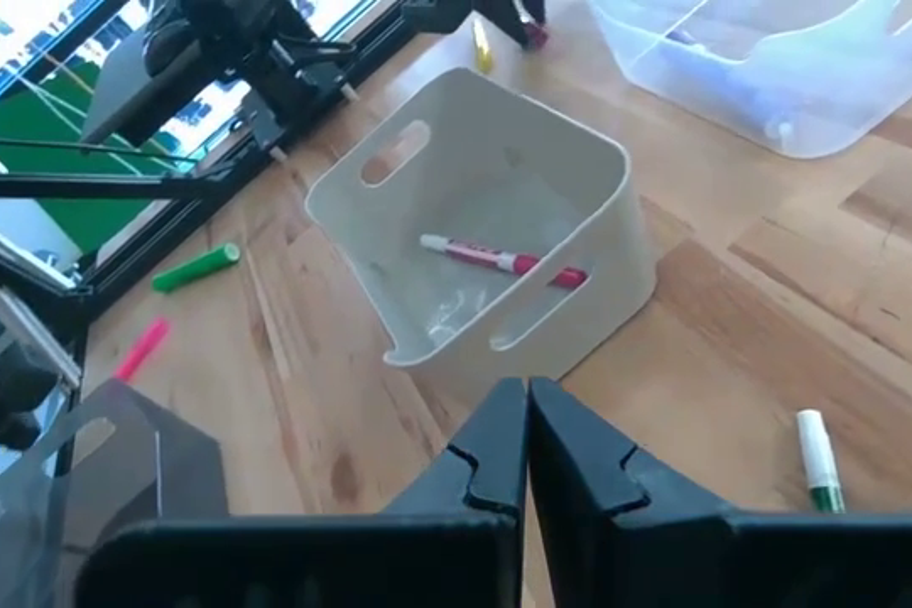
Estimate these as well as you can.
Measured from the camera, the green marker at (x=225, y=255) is 53.5 cm away.
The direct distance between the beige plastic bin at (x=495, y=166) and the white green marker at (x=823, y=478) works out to 27.9 cm.
